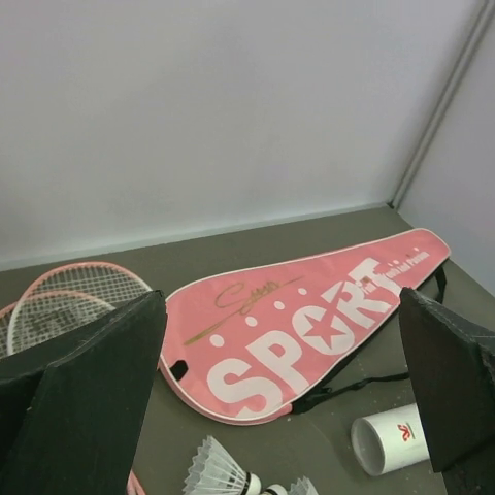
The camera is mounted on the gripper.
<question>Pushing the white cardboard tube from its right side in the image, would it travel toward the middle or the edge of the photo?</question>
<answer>The middle</answer>
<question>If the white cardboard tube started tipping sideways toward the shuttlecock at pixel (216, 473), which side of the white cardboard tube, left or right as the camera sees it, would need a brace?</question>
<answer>Left</answer>
